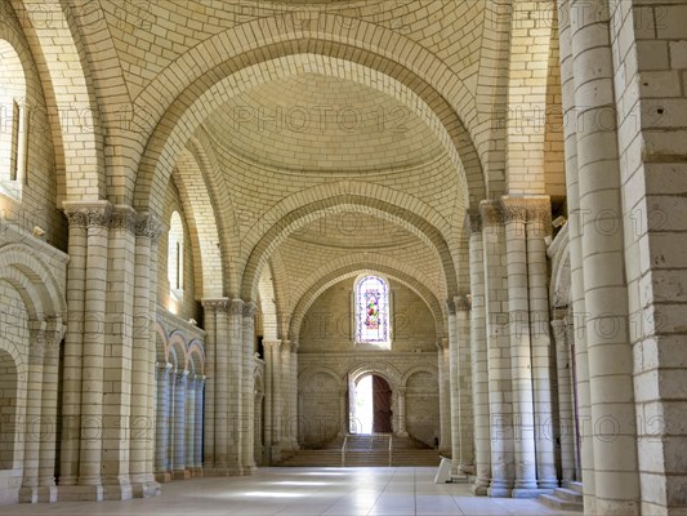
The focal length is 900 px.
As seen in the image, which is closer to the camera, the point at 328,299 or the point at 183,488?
the point at 183,488

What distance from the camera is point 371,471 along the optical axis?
30394mm

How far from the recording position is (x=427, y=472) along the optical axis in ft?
97.2

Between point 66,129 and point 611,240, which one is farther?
point 66,129

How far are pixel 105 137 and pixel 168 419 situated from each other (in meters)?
9.85

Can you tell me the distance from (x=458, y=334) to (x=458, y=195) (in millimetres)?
4282

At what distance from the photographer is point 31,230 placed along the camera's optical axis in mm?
16952

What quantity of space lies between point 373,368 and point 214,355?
14.8 m

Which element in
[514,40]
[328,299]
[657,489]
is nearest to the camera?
[657,489]

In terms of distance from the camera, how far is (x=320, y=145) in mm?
28674

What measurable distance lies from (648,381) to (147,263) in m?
13.1

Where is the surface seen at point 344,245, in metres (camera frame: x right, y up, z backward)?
(0.06, 0.51, -37.32)

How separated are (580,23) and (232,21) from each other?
38.2 feet

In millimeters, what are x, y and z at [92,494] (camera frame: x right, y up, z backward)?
(-4655, -4382, -16727)

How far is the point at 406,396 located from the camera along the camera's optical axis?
41.6 meters

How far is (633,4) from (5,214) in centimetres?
1206

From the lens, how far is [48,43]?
56.2 feet

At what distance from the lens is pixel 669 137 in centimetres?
730

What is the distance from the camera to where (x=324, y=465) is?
36332mm

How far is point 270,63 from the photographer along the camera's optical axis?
19469 millimetres

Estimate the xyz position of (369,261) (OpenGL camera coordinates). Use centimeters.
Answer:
(108, -14, -3761)

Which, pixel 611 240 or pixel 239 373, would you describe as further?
pixel 239 373

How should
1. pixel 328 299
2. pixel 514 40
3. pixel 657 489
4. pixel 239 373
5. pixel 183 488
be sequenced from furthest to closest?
pixel 328 299 → pixel 239 373 → pixel 183 488 → pixel 514 40 → pixel 657 489
